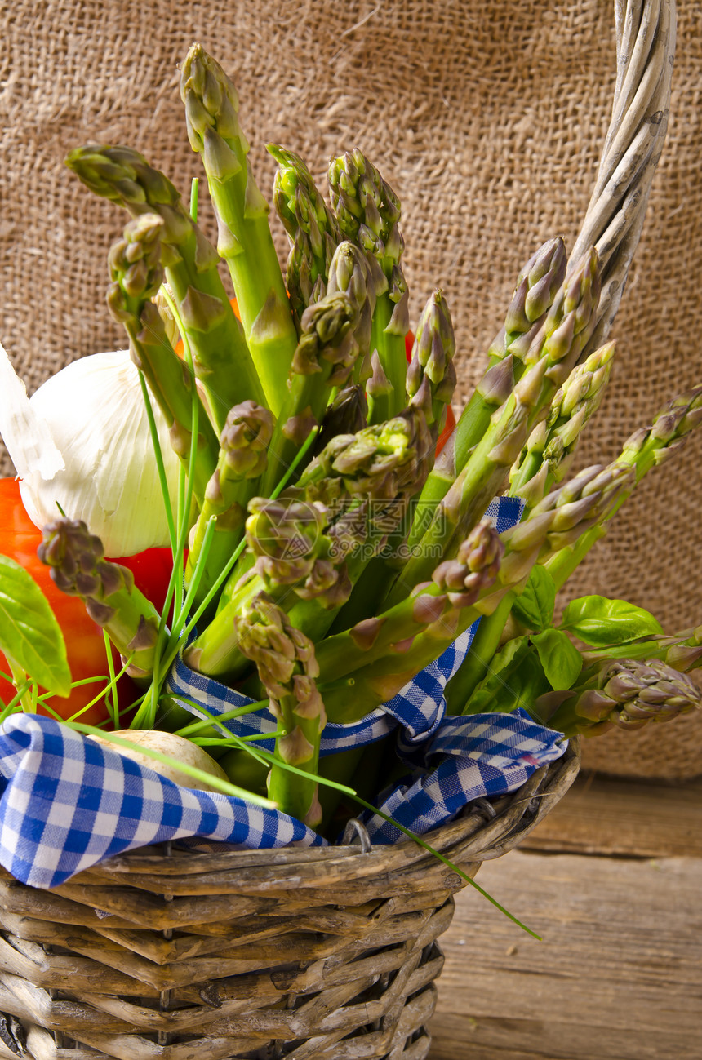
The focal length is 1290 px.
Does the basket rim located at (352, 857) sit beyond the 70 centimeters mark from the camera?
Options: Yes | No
No
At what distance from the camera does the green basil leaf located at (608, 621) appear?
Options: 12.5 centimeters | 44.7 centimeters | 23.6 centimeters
44.7 centimeters
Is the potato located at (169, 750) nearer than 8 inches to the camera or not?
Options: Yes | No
No
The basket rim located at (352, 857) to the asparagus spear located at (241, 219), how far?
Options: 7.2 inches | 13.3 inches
7.2 inches
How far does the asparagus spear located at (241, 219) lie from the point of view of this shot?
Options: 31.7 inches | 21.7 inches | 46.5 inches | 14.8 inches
14.8 inches
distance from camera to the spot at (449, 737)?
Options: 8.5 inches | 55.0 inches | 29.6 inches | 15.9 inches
15.9 inches
